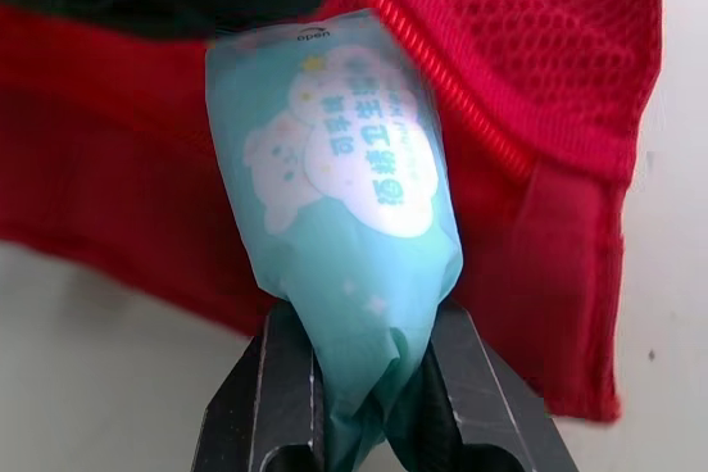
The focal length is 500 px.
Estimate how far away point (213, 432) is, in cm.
6.0
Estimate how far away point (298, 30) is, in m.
0.082
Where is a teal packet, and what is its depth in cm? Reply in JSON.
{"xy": [336, 184], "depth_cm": 7.1}
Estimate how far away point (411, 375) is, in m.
0.066
